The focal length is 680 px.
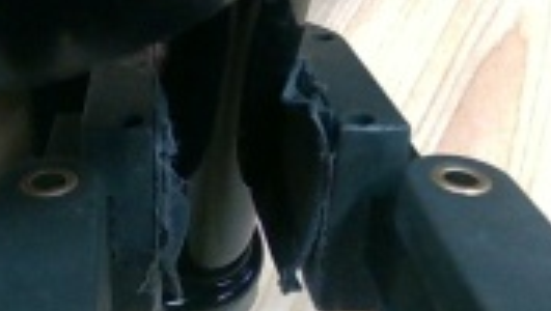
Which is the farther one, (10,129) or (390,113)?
(10,129)

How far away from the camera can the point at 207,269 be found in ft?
0.350

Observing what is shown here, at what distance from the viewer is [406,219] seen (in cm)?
7.6

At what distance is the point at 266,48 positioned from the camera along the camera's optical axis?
8.3cm

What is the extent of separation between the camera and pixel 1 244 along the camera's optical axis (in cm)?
6.3

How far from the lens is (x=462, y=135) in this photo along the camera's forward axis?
0.165 m

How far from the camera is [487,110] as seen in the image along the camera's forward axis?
0.171 m

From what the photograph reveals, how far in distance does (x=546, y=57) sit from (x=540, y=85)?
1.1 centimetres

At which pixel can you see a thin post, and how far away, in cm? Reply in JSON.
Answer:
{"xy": [216, 144], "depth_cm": 9.1}

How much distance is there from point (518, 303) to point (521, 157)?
0.109m

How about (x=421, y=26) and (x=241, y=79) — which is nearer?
(x=241, y=79)

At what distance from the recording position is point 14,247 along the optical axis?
0.063m

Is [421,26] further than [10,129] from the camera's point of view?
Yes

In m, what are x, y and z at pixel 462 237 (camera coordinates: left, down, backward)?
(-0.018, 0.008, -0.069)

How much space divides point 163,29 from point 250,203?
45 mm

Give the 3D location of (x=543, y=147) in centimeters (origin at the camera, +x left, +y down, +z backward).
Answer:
(-6.1, -0.2, -16.7)

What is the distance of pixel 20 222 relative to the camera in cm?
6.6

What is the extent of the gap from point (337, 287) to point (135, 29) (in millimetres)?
44
